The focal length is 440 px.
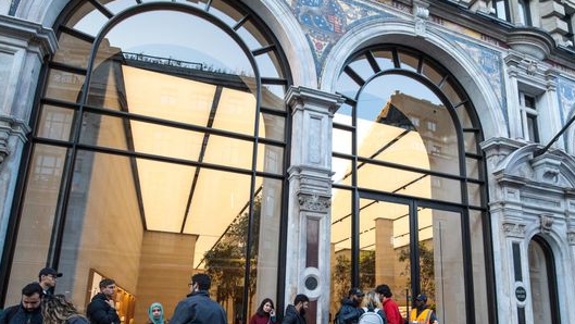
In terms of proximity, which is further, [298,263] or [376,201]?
[376,201]

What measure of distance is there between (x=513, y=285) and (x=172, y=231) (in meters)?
8.39

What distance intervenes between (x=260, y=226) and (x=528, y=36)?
10.3 metres

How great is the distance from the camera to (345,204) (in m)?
10.2

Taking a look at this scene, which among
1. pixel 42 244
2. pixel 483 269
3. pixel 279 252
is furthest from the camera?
pixel 483 269

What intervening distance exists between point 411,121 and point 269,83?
4274mm

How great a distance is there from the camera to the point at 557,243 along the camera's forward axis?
39.0 feet

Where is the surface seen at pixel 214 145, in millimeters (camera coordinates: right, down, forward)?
(-1545, -353, 9639)

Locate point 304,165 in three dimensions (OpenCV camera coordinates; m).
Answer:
(0.38, 0.09, 9.25)

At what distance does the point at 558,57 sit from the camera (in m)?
14.3

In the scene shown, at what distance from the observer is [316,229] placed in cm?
914

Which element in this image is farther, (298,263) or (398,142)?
(398,142)

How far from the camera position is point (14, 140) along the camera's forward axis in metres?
7.74

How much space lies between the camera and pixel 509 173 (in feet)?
37.8

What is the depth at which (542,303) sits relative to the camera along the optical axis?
11.7 meters

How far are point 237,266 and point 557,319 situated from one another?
9067mm

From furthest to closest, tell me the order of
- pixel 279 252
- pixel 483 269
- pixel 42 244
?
1. pixel 483 269
2. pixel 279 252
3. pixel 42 244

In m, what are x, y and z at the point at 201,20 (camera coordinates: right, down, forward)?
(-1.97, -3.28, 10.55)

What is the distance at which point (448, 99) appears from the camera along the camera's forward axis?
41.7 ft

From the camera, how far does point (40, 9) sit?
8554 mm

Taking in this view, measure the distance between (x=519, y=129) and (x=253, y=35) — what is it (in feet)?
26.1

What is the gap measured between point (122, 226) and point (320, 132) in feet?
14.7

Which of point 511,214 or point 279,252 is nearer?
point 279,252
